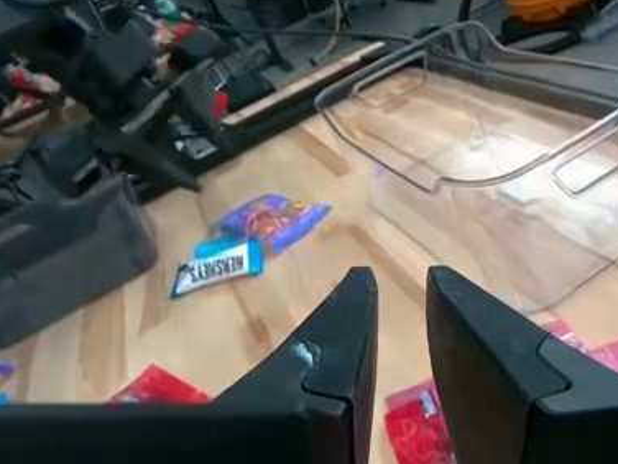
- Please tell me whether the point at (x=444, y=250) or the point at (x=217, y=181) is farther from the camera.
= point at (x=217, y=181)
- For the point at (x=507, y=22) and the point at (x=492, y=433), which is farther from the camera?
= point at (x=507, y=22)
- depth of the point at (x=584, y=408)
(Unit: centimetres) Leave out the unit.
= 5
